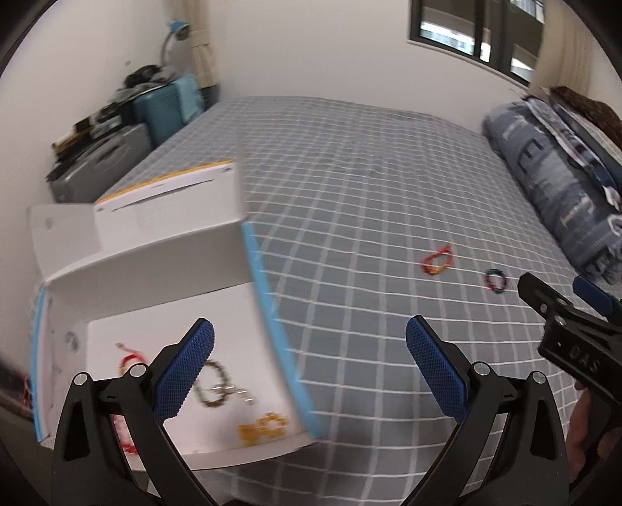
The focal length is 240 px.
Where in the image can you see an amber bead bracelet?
[264,426]

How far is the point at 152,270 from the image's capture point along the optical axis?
10.12 inches

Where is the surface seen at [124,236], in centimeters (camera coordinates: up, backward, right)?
(4.0, -39.7, -39.3)

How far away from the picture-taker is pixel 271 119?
87.0 centimetres

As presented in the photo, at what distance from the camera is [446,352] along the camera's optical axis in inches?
2.95

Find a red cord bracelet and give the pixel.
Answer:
(130,356)

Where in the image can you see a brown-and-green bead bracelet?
(217, 389)

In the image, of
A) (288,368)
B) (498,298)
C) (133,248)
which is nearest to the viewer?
(288,368)

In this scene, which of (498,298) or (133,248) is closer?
(133,248)

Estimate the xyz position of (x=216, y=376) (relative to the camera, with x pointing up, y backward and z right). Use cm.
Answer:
(-15.1, -25.4, -11.6)

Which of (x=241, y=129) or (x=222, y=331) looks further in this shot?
(x=241, y=129)

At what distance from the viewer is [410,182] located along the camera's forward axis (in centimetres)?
60.2

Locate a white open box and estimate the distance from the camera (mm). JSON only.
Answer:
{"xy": [156, 268], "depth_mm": 258}

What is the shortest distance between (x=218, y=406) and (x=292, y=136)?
0.827 meters

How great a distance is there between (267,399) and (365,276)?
0.761ft

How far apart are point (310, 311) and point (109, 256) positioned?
277 mm

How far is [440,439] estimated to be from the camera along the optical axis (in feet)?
0.635

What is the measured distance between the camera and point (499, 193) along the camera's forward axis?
614 mm

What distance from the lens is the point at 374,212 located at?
493 mm

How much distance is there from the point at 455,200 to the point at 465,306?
365 millimetres

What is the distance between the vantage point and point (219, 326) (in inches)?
11.74
